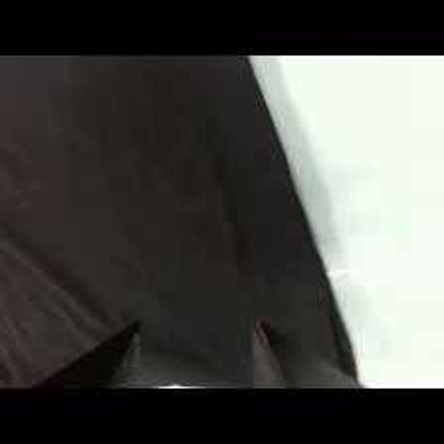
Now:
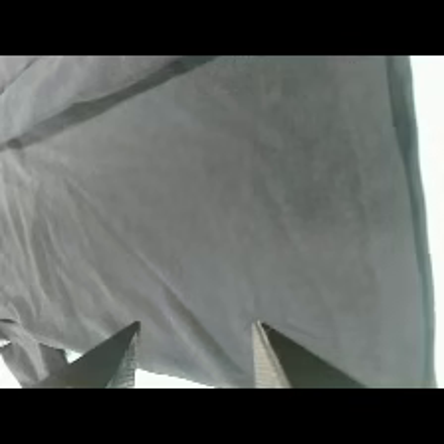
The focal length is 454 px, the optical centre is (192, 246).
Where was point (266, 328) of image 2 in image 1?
on the gripper
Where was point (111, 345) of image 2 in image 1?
on the gripper
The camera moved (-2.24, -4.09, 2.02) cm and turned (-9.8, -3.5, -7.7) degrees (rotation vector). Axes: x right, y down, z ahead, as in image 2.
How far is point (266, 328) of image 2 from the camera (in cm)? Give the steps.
Match in image 1: it moves with the camera, so can't triangulate
Depth ≈ 18.5 cm
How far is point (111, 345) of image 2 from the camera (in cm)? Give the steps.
Match in image 1: it moves with the camera, so can't triangulate
Depth ≈ 16.5 cm
